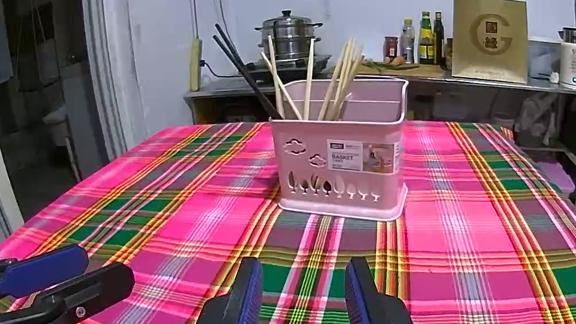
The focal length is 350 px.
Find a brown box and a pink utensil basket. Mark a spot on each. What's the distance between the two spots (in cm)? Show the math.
Brown box: at (489, 26), depth ~ 103.5 cm
Pink utensil basket: at (342, 169), depth ~ 37.4 cm
Gap in the image plane ~ 81.8 cm
Depth gap = 103.5 - 37.4 = 66.1 cm
Total distance = sqrt(gap in the image plane**2 + depth gap**2) = sqrt(81.8**2 + 66.1**2) = 105.2 cm
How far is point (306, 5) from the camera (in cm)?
163.7
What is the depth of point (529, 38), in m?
1.167
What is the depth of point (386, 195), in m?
0.370
